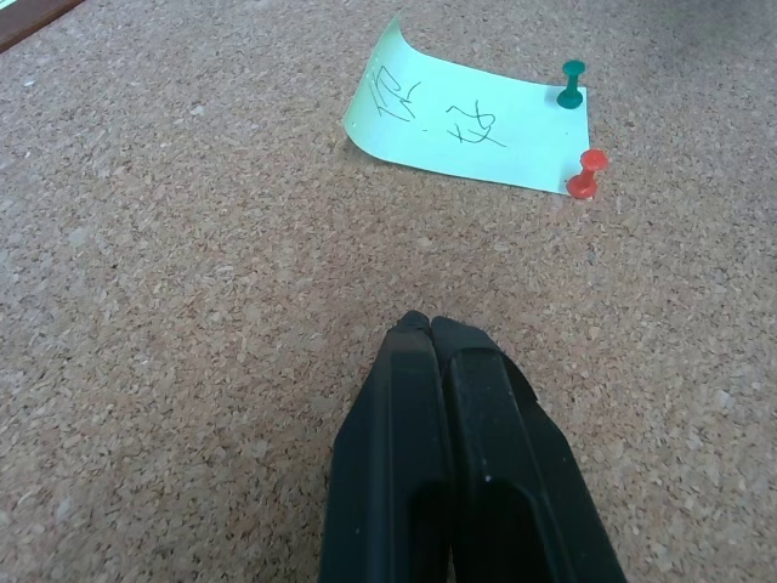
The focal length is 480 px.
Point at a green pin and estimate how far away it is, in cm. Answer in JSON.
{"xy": [572, 83], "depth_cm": 14.9}
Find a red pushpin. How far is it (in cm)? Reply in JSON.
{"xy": [586, 175], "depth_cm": 12.8}
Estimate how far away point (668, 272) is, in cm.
11.9
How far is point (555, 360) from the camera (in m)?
0.106
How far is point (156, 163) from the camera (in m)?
0.135
